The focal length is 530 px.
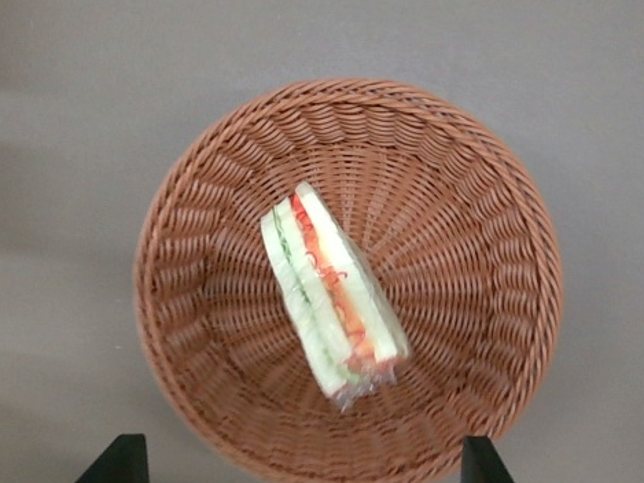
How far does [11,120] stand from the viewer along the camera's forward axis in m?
0.426

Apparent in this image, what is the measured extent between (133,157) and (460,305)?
27.5 centimetres

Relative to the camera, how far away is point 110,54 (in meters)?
0.415

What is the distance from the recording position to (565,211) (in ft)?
1.305

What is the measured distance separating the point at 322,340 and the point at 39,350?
0.273m

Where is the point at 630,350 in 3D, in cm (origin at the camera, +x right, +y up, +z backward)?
(24.4, -8.6, -40.3)

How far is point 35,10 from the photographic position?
417 mm

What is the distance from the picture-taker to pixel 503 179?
0.343 metres

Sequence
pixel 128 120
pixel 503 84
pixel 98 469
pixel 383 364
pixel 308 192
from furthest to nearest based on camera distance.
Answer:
pixel 128 120 → pixel 503 84 → pixel 308 192 → pixel 383 364 → pixel 98 469

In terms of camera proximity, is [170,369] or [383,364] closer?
[383,364]

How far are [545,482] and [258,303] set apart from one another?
10.95 inches

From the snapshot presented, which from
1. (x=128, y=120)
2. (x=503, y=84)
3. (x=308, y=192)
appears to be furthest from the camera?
(x=128, y=120)

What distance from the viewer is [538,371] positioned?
13.86 inches

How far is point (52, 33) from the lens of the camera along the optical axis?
0.417 m

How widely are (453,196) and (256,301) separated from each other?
16.9cm

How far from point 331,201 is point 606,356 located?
0.817 ft

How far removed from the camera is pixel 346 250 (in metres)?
0.331

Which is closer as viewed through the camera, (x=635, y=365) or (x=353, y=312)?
(x=353, y=312)

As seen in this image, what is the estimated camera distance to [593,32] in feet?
1.262

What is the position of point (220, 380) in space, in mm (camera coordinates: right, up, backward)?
(-78, -108, -408)

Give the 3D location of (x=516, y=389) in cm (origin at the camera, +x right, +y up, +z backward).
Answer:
(13.4, -10.2, -35.4)

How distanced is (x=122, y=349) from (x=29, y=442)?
12.0 cm

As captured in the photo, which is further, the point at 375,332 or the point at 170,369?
the point at 170,369
